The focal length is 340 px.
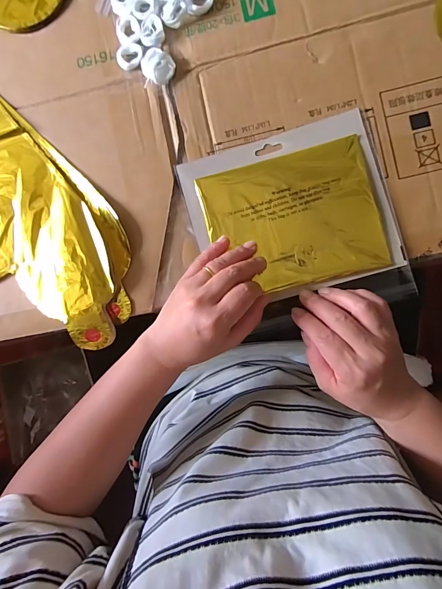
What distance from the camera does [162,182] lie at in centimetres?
36.1

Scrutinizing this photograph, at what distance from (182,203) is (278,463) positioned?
0.27 m

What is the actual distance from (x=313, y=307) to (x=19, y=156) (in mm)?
352

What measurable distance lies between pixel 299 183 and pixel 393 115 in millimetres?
118

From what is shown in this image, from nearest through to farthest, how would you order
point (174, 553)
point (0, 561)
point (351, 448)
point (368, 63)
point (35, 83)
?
1. point (174, 553)
2. point (0, 561)
3. point (351, 448)
4. point (368, 63)
5. point (35, 83)

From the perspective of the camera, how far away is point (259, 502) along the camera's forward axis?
0.24 m

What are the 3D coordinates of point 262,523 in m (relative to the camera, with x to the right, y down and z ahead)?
(0.029, 0.158, 0.234)

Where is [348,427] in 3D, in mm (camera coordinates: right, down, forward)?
(140, 145, 371)

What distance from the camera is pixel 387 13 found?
13.44 inches

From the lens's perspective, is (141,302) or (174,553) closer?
(174,553)

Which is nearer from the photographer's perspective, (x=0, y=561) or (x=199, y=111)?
(x=0, y=561)

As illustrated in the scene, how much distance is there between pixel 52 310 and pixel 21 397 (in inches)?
25.01

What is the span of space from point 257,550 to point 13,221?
0.38 meters

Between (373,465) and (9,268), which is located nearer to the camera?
(373,465)

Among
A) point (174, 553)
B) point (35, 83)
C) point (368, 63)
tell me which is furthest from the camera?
point (35, 83)

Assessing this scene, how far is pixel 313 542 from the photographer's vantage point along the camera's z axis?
0.733ft

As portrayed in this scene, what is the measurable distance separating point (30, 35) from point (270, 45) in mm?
273

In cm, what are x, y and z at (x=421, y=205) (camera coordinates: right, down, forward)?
(19.8, -8.8, 33.5)

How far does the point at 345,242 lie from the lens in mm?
336

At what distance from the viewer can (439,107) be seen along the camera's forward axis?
33.6 centimetres

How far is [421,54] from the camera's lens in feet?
1.11

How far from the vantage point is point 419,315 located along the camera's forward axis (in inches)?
22.69

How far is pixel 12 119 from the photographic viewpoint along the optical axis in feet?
1.23
